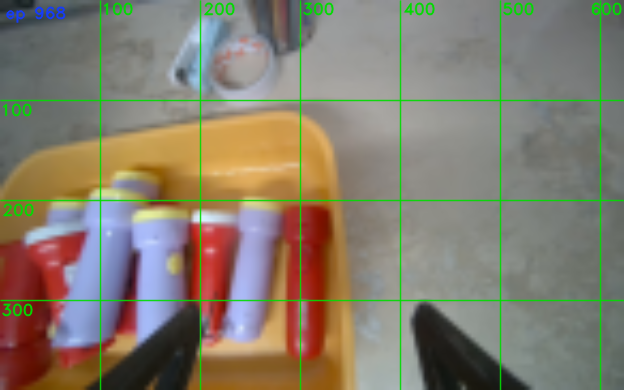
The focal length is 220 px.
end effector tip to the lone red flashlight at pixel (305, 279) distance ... 10 centimetres.
